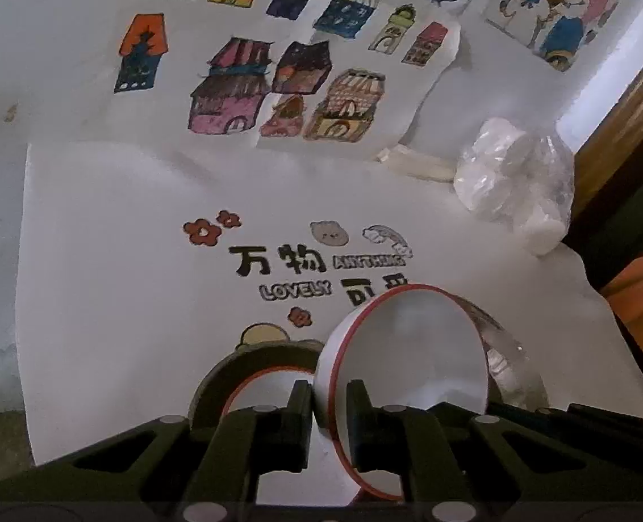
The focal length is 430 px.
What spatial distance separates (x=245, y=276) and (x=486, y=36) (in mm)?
415

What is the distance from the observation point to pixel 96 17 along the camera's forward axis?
27.0cm

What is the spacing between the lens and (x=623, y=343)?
54.6 cm

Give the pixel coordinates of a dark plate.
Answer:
(217, 380)

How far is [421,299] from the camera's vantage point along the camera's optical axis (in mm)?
176

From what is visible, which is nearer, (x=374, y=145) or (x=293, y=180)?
(x=293, y=180)

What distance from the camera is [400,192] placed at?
0.522 metres

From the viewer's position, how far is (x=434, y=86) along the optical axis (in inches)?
19.41

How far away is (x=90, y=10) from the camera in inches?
10.30

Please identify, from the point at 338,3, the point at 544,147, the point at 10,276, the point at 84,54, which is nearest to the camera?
the point at 84,54

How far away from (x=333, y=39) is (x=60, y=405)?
39.4cm

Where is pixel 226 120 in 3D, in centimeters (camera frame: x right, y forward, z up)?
(-9.8, 41.7, 14.7)

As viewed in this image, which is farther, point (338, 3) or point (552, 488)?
point (338, 3)

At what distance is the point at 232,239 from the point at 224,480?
0.959 ft

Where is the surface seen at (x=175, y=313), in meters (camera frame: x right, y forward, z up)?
(-0.101, 0.279, -0.035)

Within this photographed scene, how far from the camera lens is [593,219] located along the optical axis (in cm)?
71.9

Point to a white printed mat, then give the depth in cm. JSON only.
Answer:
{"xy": [126, 261], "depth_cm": 28.9}

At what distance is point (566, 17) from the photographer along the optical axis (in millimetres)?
459

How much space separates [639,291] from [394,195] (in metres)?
0.676
